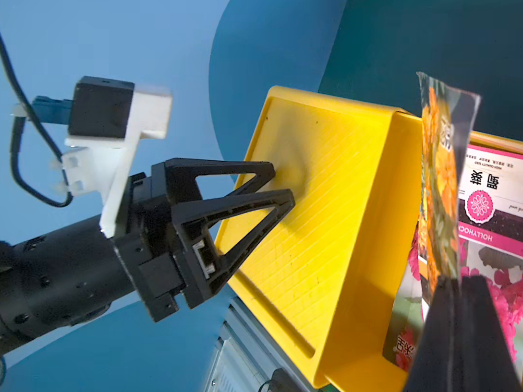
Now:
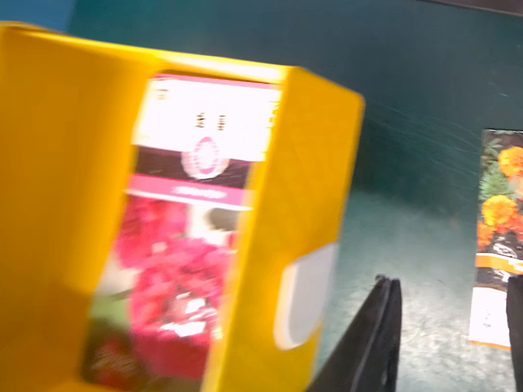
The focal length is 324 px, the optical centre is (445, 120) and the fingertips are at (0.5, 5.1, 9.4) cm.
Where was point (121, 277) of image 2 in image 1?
[414, 285]
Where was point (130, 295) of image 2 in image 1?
[422, 301]
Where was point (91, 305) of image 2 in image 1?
[394, 302]
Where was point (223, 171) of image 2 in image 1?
[490, 219]
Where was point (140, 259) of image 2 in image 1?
[427, 274]
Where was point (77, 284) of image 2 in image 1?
[379, 284]
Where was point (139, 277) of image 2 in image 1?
[428, 288]
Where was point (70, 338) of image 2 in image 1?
[377, 323]
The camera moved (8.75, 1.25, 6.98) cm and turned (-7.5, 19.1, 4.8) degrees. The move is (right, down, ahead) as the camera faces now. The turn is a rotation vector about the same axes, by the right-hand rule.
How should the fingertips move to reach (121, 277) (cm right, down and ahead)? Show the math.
Match in image 1: (414, 285)
Lens distortion: small
Without the rotation = (414, 285) rotated by (7.5, -19.1, -4.8) degrees = (316, 252)
Shift in x = 316 - 121 = 195 px
Pixels from centre = 316 - 445 = -129 px
Depth = (focal length * move right - pixels from centre * move ahead) / shift = (324 * 8.75 - (-129) * 6.98) / 195 = (2835 - (-900.42)) / 195 = 3735.42 / 195 = 19.2 cm
Right of the camera ≈ -19.3 cm
Down from the camera ≈ 8.7 cm
Offset = (right, down, depth) - fingertips = (-19.3, 8.7, 19.2) - (0.5, 5.1, 9.4) = (-19.8, 3.6, 9.8) cm
Is that point where the fingertips would close? no
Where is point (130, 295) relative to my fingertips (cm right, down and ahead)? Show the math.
Match in image 1: (422, 301)
Lens distortion: small
Without the rotation = (422, 301) rotated by (7.5, -19.1, -4.8) degrees = (326, 265)
Shift in x = 326 - 130 = 196 px
Pixels from centre = 326 - 445 = -119 px
Depth = (focal length * move right - pixels from centre * move ahead) / shift = (324 * 8.75 - (-119) * 6.98) / 196 = (2835 - (-830.62)) / 196 = 3665.62 / 196 = 18.7 cm
Right of the camera ≈ -18.3 cm
Down from the camera ≈ 9.5 cm
Offset = (right, down, depth) - fingertips = (-18.3, 9.5, 18.7) - (0.5, 5.1, 9.4) = (-18.8, 4.4, 9.3) cm
Is that point where the fingertips would close? no
